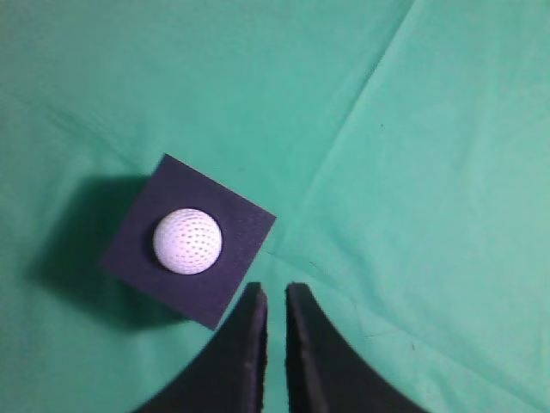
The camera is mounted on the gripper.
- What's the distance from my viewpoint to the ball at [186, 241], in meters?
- 0.253 m
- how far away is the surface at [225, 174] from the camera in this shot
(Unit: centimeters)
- 35.5 cm
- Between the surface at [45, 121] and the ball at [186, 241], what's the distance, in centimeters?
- 19.2 cm
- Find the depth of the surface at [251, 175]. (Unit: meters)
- 0.357 m
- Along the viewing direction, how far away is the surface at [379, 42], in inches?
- 14.9 in
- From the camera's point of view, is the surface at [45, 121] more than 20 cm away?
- yep
